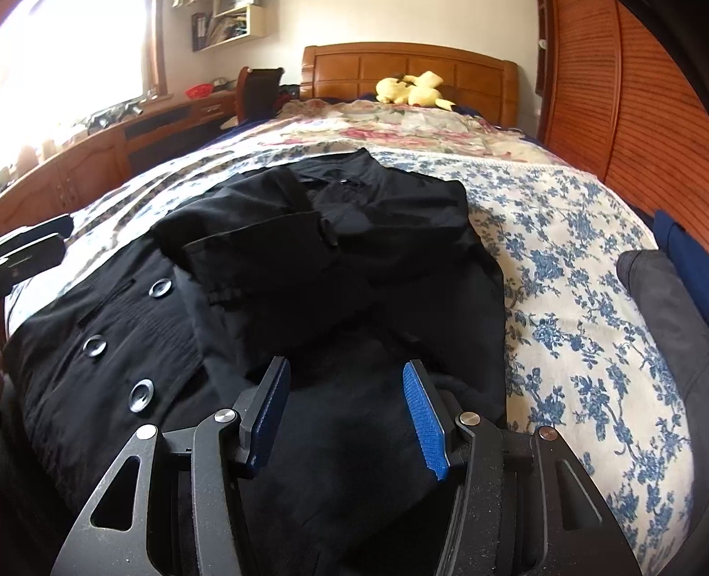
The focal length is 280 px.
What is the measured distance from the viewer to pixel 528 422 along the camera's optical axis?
0.137 metres

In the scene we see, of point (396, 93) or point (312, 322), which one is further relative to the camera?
point (396, 93)

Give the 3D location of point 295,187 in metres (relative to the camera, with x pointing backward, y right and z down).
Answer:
(-0.207, -0.046, -0.080)

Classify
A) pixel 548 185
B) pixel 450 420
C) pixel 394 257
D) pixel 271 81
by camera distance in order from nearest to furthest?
pixel 450 420 → pixel 394 257 → pixel 548 185 → pixel 271 81

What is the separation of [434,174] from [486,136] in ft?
2.527

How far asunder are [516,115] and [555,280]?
174.4 cm

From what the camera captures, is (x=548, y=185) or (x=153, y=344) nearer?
(x=153, y=344)

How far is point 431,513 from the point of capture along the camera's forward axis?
90 mm

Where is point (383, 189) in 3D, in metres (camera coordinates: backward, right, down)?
(-0.400, 0.044, -0.150)

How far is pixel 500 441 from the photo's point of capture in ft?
0.200

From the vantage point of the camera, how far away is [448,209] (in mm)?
314

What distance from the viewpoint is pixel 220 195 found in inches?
6.92

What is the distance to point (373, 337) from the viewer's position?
0.548 feet

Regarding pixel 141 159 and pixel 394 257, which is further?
pixel 141 159

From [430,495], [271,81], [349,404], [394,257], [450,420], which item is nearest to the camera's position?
[450,420]

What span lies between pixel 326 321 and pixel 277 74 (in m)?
1.727

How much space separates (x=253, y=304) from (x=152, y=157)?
153.3 cm

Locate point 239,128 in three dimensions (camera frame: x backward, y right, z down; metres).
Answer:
(-1.062, -0.533, -0.753)

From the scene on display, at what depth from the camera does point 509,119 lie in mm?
1340

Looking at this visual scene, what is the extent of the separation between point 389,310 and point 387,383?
0.078 m

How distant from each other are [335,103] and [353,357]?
5.649ft

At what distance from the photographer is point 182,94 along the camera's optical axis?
1388 mm

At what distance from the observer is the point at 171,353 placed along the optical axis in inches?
6.34
